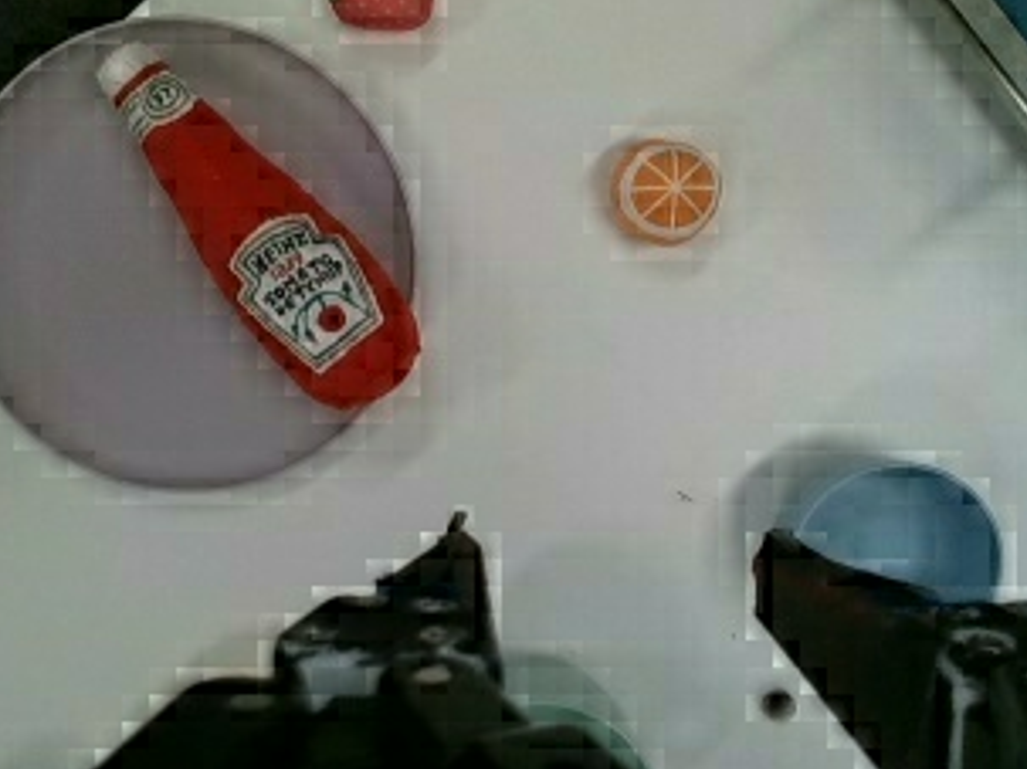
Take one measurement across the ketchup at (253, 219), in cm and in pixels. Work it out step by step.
True span ≈ 6.3 cm
Edges: (201, 260), (300, 183)
Apparent span = √((300 - 201)² + (260 - 183)²) = 125 px
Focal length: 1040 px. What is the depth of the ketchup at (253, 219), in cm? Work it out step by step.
Depth = focal length · true span / apparent span = 1040 · 6.3 / 125 = 52.4 cm
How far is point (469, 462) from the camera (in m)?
0.574
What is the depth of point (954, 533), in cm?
55.9
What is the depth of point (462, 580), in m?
0.139
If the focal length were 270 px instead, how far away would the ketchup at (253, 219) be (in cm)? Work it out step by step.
Depth = focal length · true span / apparent span = 270 · 6.3 / 125 = 13.6 cm
